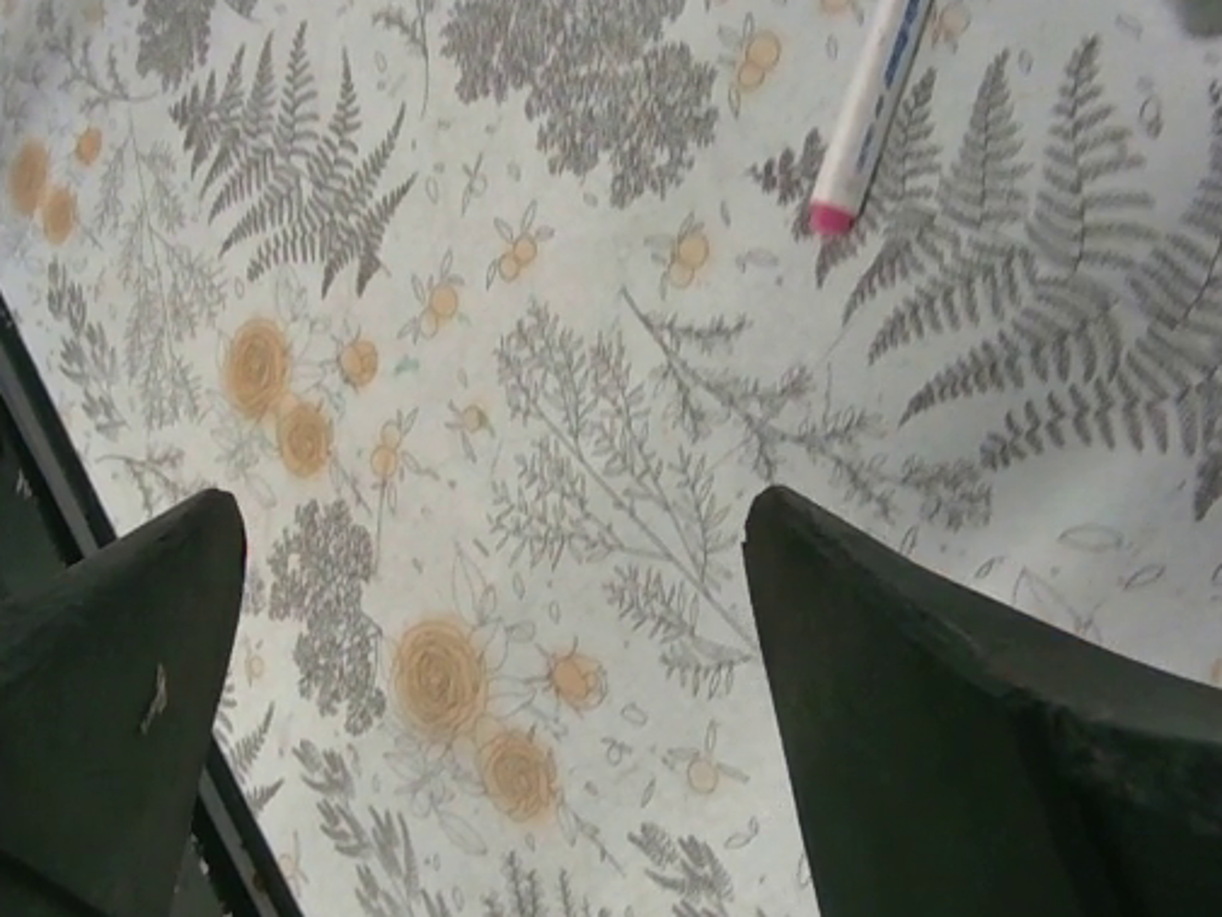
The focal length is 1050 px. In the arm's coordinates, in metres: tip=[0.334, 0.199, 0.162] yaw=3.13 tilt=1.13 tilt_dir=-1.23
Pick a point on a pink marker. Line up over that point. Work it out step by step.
Pink marker: pixel (877, 73)
Where the gripper would land: (856, 518)
Gap right in the image ≈ 0.015 m
Gap up in the image ≈ 0.114 m
Image right, in the arm's axes = (cos(yaw), sin(yaw)) = (cos(3.13), sin(3.13)) = (-1.000, 0.012)
Image up, in the arm's axes = (-sin(yaw), cos(yaw)) = (-0.012, -1.000)
Move = gap right × image right + gap up × image up = 0.015 × (-1.000, 0.012) + 0.114 × (-0.012, -1.000) = (-0.016, -0.114) m
Goal = tip + move = (0.334, 0.199) + (-0.016, -0.114) = (0.318, 0.085) m
Distance to move = √((-0.016)² + (-0.114)²) = 0.115 m
Lined up to begin with (within 0.02 m)? 0.115 ≥ 0.02, so no
